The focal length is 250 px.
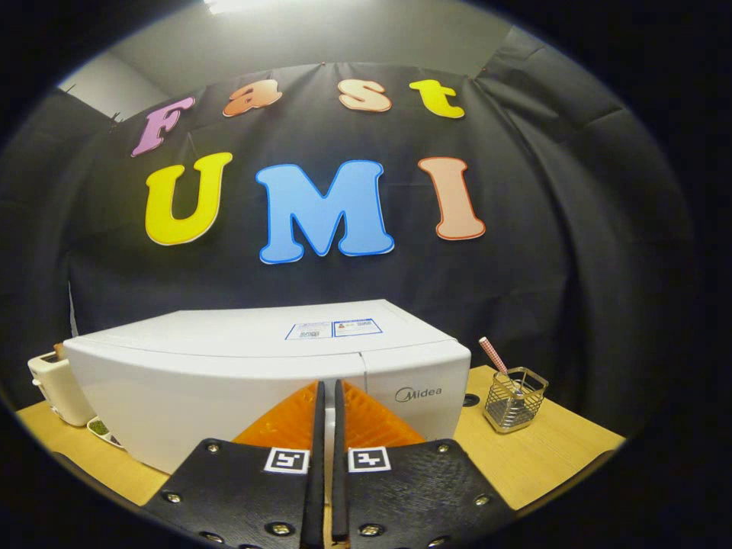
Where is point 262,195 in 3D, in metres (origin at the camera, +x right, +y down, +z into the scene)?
(-0.257, -0.235, 0.570)

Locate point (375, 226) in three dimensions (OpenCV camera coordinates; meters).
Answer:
(0.025, -0.132, 0.596)

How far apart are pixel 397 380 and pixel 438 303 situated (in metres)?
0.496

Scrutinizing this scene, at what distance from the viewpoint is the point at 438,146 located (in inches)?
25.28

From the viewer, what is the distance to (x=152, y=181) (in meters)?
0.526

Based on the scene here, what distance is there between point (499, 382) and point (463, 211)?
493 millimetres

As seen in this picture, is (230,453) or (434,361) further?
(434,361)

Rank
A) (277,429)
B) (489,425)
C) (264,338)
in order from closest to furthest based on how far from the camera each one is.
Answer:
(277,429)
(264,338)
(489,425)

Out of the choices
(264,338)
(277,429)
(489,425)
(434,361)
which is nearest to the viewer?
(277,429)

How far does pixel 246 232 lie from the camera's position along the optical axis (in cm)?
56.1

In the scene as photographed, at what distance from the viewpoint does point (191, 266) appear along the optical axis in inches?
21.16

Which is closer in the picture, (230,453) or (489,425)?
(230,453)

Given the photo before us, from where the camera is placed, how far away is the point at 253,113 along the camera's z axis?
23.08 inches

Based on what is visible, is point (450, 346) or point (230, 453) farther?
point (450, 346)

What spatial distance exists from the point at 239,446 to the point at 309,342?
0.130 metres

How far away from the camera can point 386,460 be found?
0.198 ft

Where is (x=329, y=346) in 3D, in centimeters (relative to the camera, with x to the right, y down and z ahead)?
(-2.7, 6.2, 17.9)

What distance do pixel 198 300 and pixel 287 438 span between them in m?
0.609

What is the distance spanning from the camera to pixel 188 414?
0.387 feet

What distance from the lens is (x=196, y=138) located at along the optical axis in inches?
21.98

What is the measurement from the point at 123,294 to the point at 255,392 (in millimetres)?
765

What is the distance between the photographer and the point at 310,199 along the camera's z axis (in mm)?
581

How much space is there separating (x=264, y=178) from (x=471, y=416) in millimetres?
775
